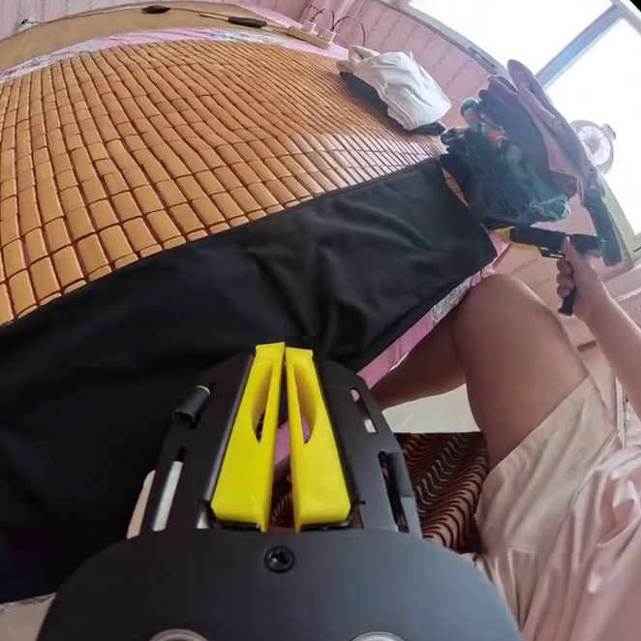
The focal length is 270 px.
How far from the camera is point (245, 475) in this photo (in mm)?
63

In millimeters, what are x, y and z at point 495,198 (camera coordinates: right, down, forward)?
(449, -314, 587)

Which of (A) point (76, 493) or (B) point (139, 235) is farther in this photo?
(B) point (139, 235)

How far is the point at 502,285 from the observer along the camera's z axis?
485 millimetres

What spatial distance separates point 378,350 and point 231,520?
0.277 m

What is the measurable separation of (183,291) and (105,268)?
84mm

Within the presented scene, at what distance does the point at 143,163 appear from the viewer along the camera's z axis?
269 millimetres

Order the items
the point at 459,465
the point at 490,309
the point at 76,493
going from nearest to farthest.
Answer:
the point at 76,493
the point at 459,465
the point at 490,309

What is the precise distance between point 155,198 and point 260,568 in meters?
0.337

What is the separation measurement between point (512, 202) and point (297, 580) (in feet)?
2.634

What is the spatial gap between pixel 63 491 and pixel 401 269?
44.0cm

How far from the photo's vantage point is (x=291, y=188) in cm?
35.5

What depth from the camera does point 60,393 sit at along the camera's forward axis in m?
0.146

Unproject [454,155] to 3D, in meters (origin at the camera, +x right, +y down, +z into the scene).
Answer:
(0.386, -0.467, 0.651)

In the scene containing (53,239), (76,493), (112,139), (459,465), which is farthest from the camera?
(459,465)

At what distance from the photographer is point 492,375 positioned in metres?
0.425

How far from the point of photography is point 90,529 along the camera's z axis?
12.1 centimetres

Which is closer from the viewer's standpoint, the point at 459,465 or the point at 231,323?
the point at 231,323

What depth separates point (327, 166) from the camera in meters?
0.413

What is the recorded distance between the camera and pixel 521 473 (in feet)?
0.900

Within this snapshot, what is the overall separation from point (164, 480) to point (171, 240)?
252mm

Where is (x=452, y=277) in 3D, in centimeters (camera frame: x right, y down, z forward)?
(22.0, -7.4, 42.6)

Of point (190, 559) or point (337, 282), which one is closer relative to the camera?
point (190, 559)
